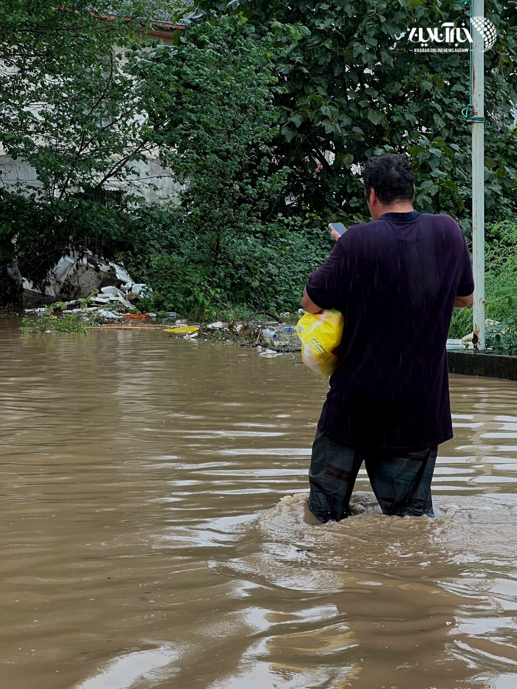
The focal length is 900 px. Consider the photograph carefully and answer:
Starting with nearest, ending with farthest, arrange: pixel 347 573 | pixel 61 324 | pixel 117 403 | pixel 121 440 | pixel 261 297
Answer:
pixel 347 573
pixel 121 440
pixel 117 403
pixel 61 324
pixel 261 297

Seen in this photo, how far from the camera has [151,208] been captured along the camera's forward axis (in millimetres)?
20141

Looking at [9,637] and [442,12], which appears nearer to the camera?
[9,637]

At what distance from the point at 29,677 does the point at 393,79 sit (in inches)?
760

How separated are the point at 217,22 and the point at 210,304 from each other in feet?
20.2

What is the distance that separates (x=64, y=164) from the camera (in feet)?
62.8

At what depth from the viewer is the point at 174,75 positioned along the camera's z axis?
19109 mm

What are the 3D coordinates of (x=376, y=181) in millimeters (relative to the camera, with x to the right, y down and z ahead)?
(498, -690, 3799)

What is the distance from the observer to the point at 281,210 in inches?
829

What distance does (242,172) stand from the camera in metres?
18.9

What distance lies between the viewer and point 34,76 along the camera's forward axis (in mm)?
18875

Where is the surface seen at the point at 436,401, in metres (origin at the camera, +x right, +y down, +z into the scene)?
(0.75, 0.24, 3.80)

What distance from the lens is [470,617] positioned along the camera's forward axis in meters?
2.96

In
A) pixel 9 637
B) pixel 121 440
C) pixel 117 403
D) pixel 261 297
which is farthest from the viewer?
pixel 261 297

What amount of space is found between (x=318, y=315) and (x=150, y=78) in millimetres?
16179

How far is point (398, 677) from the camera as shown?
250 cm

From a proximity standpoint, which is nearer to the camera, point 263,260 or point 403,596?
point 403,596

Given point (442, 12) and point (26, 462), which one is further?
point (442, 12)

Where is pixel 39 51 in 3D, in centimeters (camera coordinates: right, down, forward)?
(-453, -605, 1861)

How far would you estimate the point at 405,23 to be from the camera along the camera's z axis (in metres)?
19.3

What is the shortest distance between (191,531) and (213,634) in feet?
4.03

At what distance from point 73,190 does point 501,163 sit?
34.4 feet

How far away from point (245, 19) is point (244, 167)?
2.97 metres
